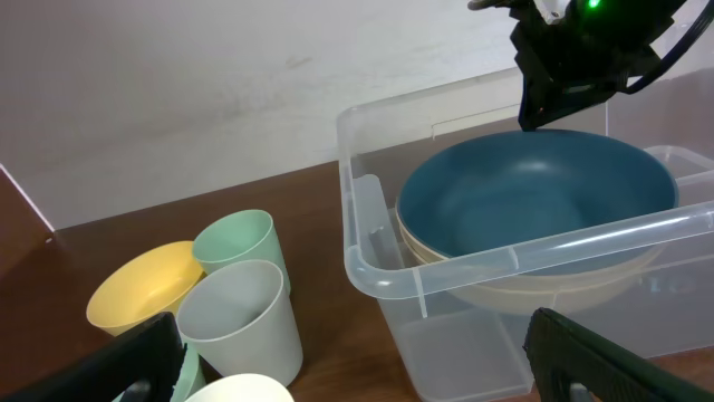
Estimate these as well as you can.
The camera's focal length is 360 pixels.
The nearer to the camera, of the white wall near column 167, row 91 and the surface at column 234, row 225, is the surface at column 234, row 225.
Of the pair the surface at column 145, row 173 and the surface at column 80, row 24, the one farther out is the surface at column 145, row 173.
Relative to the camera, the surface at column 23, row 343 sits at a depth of sixteen inches.
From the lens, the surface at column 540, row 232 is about thirteen inches away.
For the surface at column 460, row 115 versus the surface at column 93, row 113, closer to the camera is the surface at column 460, row 115.
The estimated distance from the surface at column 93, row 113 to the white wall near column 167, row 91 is five inches.
